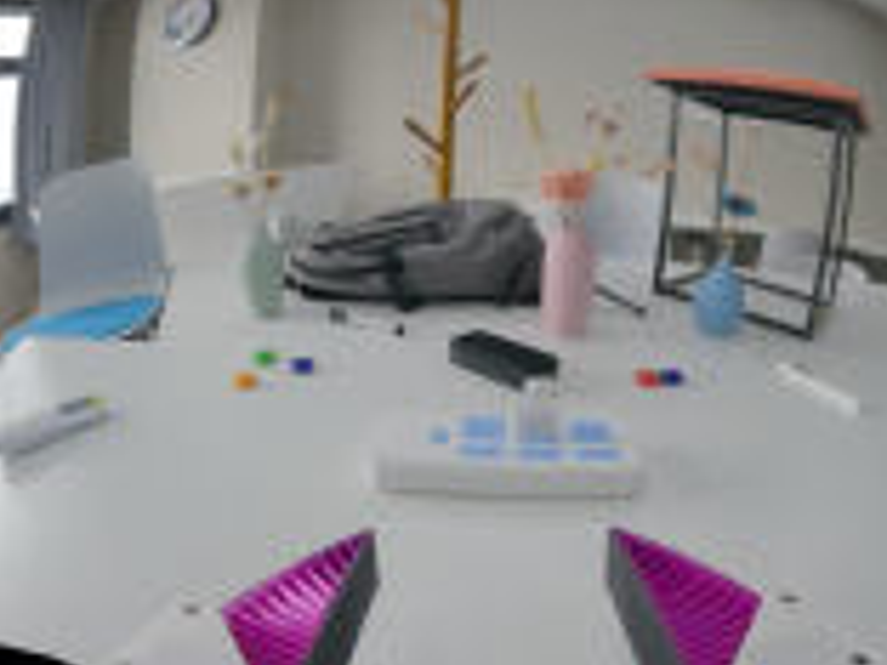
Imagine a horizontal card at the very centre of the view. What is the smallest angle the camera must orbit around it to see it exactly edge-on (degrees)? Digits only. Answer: 20
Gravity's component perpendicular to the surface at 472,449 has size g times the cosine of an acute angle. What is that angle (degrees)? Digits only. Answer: 2
